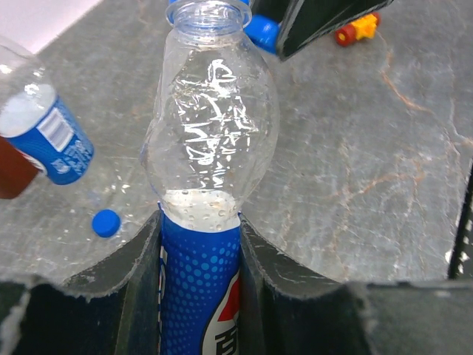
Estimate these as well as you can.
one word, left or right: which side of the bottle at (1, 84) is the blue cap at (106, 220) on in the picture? Right.
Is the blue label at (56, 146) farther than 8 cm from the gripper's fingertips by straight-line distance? Yes.
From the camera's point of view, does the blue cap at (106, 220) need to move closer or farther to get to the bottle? Closer.
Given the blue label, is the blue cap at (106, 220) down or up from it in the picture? Down.
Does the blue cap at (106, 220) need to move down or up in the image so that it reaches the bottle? Up.
